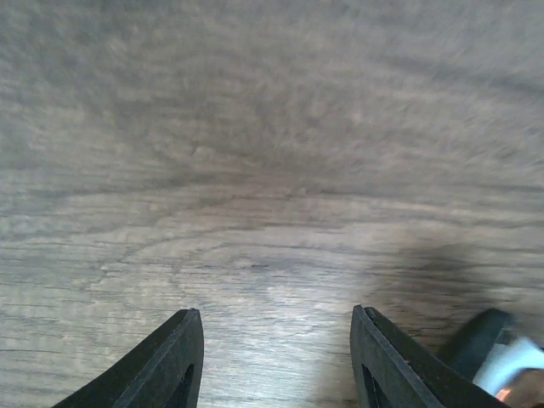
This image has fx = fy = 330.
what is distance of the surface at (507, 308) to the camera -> Estimated at 165 millimetres.
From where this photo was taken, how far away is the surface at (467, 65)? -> 161 millimetres or so.
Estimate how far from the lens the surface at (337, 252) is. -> I'd estimate 162 millimetres.
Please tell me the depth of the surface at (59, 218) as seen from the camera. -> That's 157 millimetres.
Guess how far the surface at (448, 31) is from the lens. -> Depth: 160 millimetres.
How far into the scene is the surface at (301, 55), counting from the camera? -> Roughly 158 millimetres from the viewpoint.
